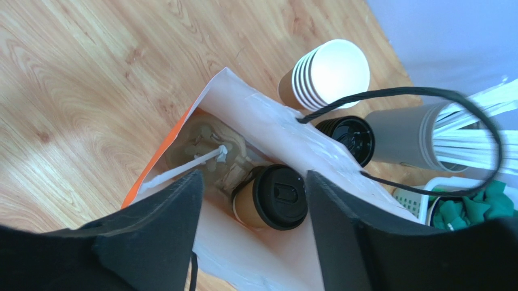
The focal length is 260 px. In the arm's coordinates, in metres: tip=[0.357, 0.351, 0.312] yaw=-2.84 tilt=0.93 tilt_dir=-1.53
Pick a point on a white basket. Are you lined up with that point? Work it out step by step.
White basket: pixel (412, 200)
Going straight down, the gripper lands at: (199, 157)
Offset right in the picture: about 0.375 m
Offset up in the picture: about -0.085 m
Picture right, in the arm's axes = (cos(yaw), sin(yaw)) = (cos(-2.84), sin(-2.84)) = (-0.955, -0.297)
Picture up, in the arm's axes = (-sin(yaw), cos(yaw)) = (0.297, -0.955)
Move = offset right * picture right + offset up * picture up = 0.375 * (-0.955, -0.297) + (-0.085) * (0.297, -0.955) = (-0.383, -0.030) m
New position = tip + move = (0.357, 0.351) + (-0.383, -0.030) = (-0.026, 0.321) m
Length of the move = sqrt((-0.383)^2 + (-0.030)^2) = 0.384 m
Lined up (within 0.02 m)? 0.384 >= 0.02, so no
